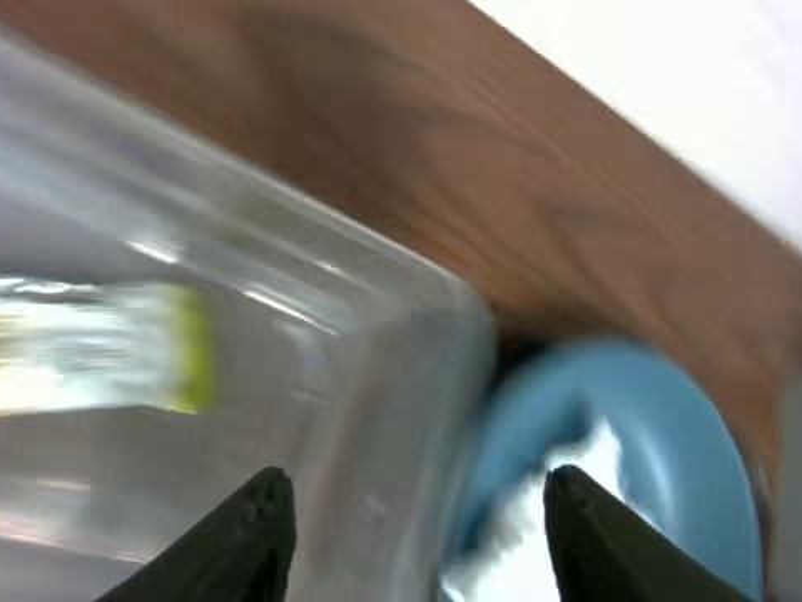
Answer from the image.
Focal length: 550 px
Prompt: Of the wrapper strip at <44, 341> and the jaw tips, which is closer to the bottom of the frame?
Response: The jaw tips.

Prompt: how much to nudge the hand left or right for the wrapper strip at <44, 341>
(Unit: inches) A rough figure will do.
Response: 5 in left.

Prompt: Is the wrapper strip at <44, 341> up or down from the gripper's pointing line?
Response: Down.

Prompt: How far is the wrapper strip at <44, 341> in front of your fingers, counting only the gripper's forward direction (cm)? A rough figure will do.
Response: 10 cm.

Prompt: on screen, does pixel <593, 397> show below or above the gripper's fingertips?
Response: Above.

